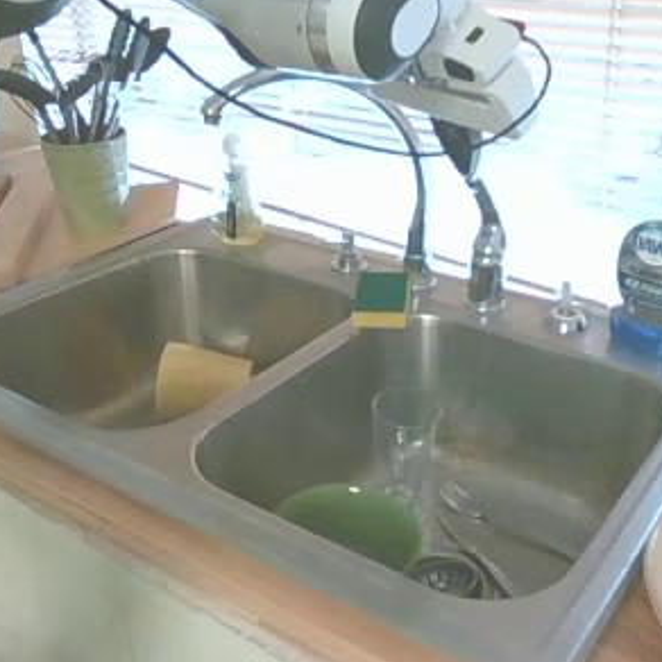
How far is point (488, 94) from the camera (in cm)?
80.5
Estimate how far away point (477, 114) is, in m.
0.854
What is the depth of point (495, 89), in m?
0.802
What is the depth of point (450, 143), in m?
0.943
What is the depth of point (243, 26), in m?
0.741
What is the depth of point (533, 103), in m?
0.837
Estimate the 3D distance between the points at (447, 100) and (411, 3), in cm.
17.4
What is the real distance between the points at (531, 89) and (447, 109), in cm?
9.3
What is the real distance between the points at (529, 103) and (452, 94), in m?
0.078
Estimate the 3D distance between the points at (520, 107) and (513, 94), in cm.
1.7
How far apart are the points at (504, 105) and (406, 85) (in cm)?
13.0
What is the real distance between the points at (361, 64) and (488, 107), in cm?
17.3
